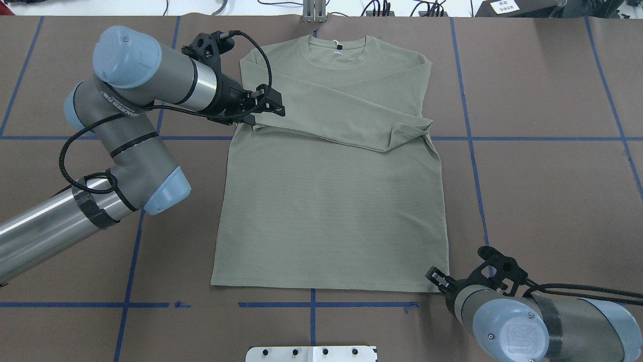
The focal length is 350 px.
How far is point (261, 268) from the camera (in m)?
0.781
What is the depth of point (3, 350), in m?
0.712
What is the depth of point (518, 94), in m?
0.947
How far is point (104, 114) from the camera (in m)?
0.495
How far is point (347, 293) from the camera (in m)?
0.767
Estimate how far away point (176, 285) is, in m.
0.765
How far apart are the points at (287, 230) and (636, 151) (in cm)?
90.3
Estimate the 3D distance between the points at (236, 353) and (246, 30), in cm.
85.2
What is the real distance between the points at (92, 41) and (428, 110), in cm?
95.6
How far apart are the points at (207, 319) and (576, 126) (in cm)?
101.7
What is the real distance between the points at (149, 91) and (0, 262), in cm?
29.7
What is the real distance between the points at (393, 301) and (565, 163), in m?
0.562
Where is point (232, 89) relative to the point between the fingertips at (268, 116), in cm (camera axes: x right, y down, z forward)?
-3.6, -1.8, -14.3
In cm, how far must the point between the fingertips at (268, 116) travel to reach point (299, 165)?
18.2
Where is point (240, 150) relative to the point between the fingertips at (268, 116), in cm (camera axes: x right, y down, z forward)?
-9.3, 5.7, 16.0
